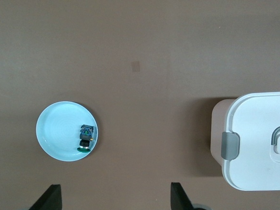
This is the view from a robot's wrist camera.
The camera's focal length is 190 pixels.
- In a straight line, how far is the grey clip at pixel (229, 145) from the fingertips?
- 35.2 centimetres
